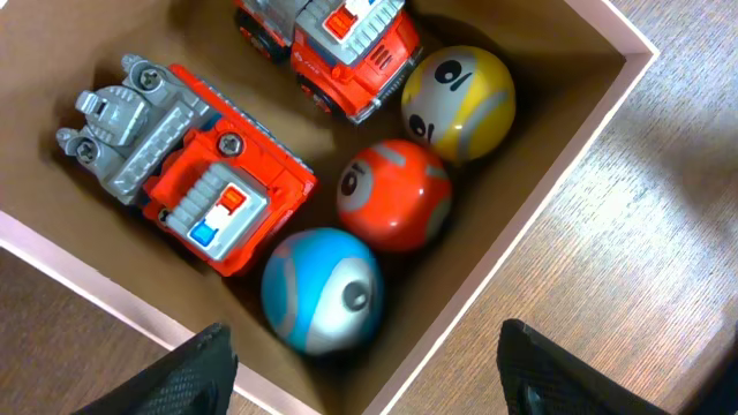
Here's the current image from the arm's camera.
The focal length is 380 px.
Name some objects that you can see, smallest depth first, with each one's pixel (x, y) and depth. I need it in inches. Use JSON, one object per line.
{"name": "red toy fire truck", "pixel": [164, 142], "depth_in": 6.0}
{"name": "red toy fire truck", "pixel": [348, 57], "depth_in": 6.2}
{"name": "cardboard box", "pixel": [573, 63], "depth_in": 6.5}
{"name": "blue ball", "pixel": [322, 288], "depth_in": 6.8}
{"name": "yellow ball", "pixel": [459, 102], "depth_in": 7.0}
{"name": "red ball", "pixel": [394, 195], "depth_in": 7.1}

